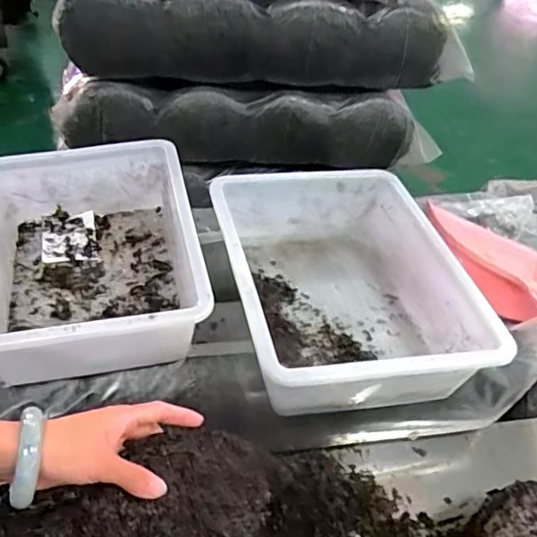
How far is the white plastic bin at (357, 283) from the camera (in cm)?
74.7
